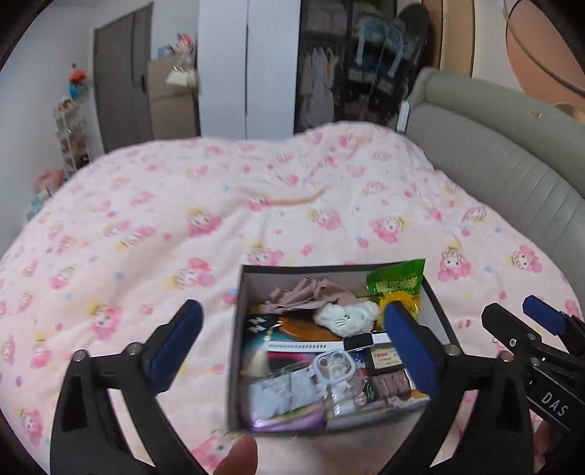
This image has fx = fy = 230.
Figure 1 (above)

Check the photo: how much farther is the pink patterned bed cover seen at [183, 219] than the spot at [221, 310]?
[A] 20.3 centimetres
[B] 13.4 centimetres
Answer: [B]
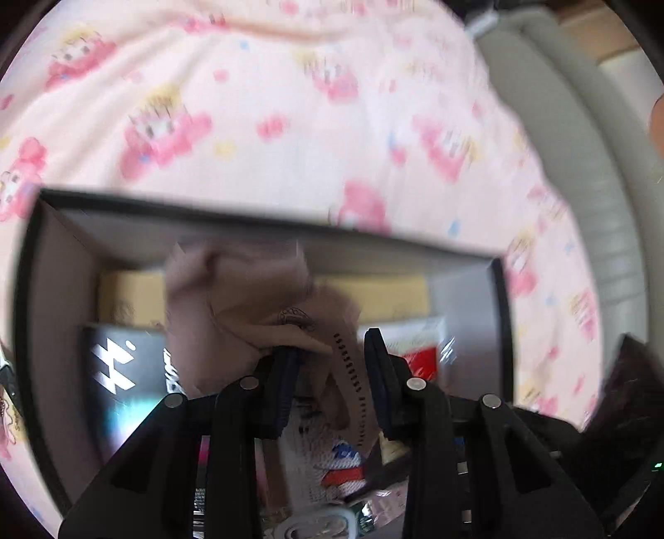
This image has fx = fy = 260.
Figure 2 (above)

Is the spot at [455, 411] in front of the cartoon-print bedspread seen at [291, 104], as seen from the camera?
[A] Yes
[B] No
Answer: [A]
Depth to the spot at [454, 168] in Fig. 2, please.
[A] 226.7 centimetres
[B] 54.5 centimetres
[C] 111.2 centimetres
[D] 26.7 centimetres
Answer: [D]
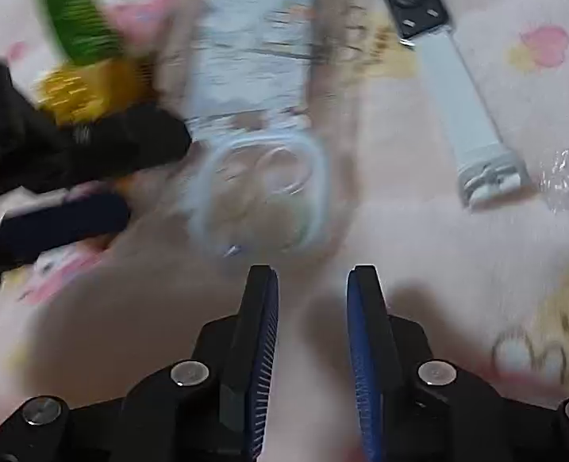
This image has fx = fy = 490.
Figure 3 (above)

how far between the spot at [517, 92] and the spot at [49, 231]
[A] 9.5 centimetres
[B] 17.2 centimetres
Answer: [B]
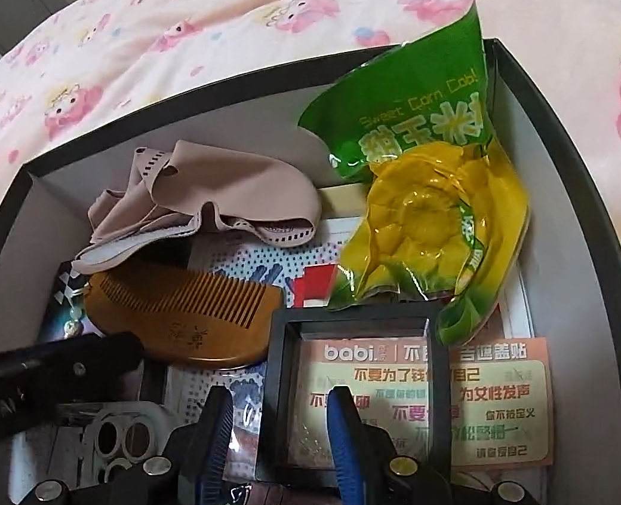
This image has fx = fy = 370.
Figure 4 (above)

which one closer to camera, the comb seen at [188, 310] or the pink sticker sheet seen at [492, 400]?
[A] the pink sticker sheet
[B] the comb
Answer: [A]
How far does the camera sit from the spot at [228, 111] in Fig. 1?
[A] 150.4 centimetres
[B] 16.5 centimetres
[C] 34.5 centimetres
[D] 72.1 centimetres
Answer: [A]
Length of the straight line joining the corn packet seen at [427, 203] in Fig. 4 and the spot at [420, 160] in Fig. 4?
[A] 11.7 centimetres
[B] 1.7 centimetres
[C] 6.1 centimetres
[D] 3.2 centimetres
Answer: [B]
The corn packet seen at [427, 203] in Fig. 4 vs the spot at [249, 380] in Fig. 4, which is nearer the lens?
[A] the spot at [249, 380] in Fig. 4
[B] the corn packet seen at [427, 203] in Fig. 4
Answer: [B]
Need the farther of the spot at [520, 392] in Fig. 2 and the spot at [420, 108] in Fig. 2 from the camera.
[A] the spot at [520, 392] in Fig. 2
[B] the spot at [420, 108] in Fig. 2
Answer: [B]
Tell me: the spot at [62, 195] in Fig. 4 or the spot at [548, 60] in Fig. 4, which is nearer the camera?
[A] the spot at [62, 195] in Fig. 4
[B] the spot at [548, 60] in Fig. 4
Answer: [B]
